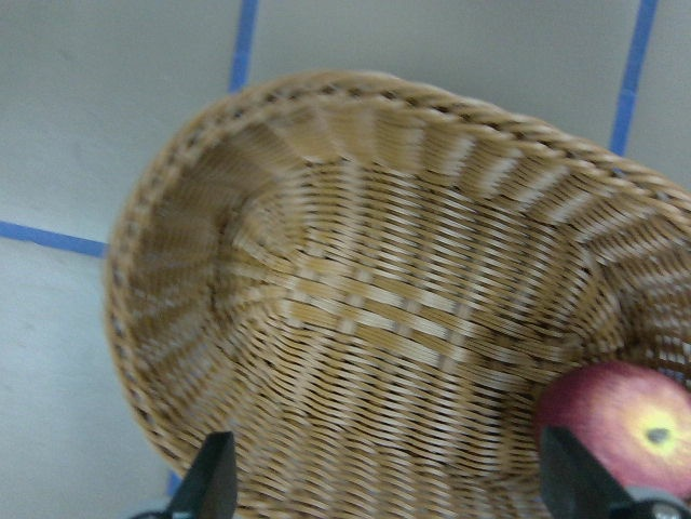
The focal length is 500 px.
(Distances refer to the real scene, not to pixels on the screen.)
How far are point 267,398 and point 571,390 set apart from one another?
17.4cm

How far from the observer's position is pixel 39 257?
12.92 inches

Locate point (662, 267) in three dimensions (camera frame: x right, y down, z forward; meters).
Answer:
(0.172, 0.004, 0.274)

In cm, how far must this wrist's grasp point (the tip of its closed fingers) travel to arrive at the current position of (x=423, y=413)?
16.0

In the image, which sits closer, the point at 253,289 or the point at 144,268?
the point at 144,268

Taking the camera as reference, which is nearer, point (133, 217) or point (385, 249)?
point (133, 217)

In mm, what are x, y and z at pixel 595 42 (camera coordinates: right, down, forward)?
(149, -130, 301)

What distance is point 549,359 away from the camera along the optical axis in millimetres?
307

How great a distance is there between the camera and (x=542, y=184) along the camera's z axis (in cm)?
26.8

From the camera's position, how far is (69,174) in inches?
12.63

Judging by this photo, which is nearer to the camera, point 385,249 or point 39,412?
point 385,249

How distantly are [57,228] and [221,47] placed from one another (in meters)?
0.157

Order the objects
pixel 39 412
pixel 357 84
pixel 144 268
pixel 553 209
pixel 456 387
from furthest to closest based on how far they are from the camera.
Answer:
pixel 39 412, pixel 456 387, pixel 553 209, pixel 144 268, pixel 357 84

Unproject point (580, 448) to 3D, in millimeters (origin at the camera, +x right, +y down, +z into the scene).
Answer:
(60, 49, 129)

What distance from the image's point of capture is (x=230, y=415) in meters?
0.282

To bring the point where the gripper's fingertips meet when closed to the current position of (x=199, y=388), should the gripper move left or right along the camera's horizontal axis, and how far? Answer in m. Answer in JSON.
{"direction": "left", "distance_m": 0.093}

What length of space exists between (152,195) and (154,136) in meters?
0.098

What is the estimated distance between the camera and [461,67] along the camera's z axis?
30.4cm

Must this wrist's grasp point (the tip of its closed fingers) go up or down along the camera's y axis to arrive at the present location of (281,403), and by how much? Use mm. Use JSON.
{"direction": "down", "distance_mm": 30}

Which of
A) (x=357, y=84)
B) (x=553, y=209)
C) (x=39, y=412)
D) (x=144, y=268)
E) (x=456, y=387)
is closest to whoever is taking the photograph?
(x=357, y=84)

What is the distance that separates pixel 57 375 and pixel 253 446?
0.155 m

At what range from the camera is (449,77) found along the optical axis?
305mm

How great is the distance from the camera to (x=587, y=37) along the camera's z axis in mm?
300

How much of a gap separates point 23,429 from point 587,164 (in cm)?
38.9

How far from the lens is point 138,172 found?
1.046 feet

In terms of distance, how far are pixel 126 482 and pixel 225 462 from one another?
0.262 m

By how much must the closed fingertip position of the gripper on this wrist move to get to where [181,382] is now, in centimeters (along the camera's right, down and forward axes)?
(-10.0, 0.8, 10.7)
